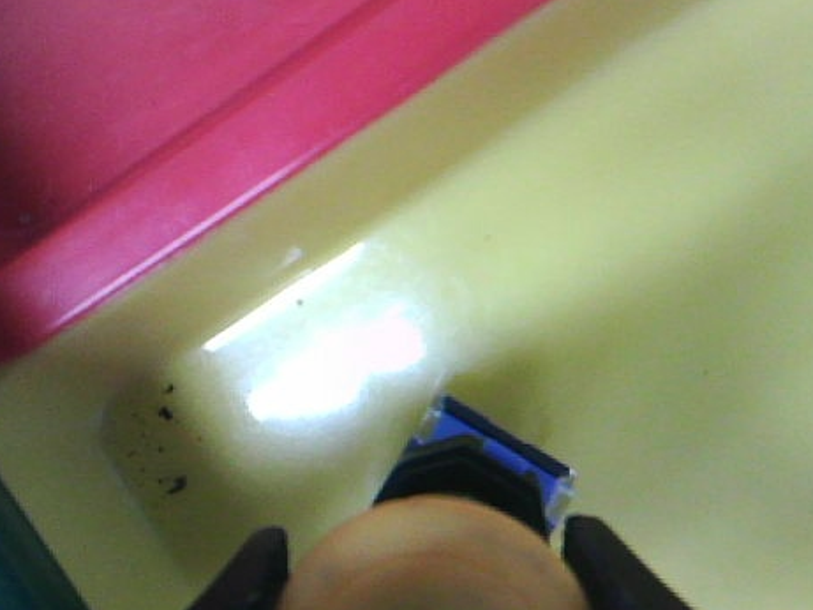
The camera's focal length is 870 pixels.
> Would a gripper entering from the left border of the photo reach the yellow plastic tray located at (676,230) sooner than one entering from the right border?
No.
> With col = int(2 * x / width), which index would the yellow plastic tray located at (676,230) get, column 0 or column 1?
Column 1.
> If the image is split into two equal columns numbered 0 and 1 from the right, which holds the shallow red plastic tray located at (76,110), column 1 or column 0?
Column 1.
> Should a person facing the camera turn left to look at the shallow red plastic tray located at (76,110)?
No.
